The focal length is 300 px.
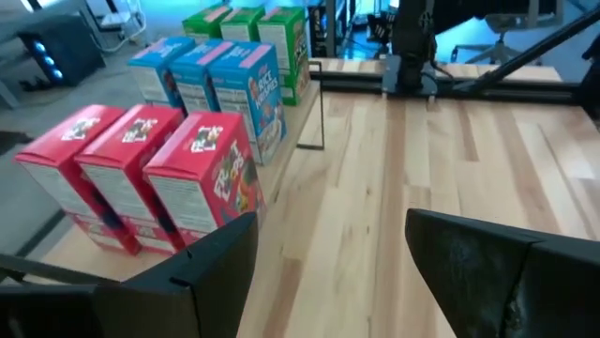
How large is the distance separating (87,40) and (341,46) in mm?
2424

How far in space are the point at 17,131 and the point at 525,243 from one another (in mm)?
3179

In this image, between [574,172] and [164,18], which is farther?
[164,18]

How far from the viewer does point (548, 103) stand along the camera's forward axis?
66.5cm

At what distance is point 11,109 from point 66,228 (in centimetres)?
180.4

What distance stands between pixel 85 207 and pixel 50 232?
5.864 feet

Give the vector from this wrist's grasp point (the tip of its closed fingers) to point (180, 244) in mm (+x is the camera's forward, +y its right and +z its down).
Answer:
(156, -117, 44)

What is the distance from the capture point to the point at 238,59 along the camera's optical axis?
30.6cm

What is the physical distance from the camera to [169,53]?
33.6cm

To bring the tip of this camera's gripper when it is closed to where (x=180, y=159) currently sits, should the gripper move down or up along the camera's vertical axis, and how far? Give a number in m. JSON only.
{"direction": "up", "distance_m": 0.028}

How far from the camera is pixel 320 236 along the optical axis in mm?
465

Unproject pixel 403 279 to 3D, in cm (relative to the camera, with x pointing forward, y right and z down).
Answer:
(40.5, 13.5, 14.3)

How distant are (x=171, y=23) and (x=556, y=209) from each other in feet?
14.08

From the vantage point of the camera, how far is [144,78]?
34.6 cm

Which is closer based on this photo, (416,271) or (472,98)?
(416,271)

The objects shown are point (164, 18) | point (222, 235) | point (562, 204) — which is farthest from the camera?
point (164, 18)

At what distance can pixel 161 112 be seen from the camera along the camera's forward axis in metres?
0.24

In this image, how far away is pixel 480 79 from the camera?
67.9 centimetres

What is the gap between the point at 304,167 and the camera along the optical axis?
0.58 metres

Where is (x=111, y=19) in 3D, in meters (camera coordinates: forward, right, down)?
(3.605, -2.301, -1.833)

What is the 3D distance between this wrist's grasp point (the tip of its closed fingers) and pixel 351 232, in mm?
368

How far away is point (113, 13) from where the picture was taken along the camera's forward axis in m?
3.72

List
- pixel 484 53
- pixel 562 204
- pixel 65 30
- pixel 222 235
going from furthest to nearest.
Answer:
pixel 65 30 > pixel 484 53 > pixel 562 204 > pixel 222 235

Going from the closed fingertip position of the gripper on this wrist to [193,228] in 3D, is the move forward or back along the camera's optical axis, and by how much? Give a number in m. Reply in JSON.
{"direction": "forward", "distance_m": 0.117}

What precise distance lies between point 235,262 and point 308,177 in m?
0.48

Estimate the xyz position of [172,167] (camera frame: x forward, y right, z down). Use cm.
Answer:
(19.2, -8.3, -0.3)
